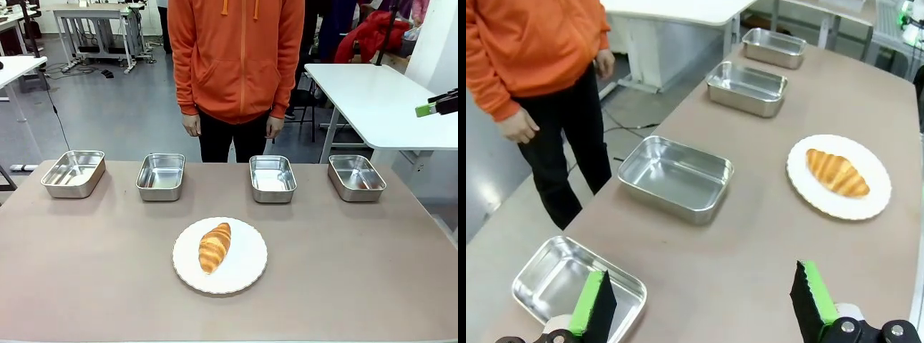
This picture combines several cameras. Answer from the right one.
real distance pixel 912,77 to the bread seen at 837,172	141 cm
pixel 861,228 z-depth	53 cm
distance camera to the bread seen at 837,172	57 cm
distance camera to pixel 520,11	59 cm
pixel 912,77 depth value	147 cm
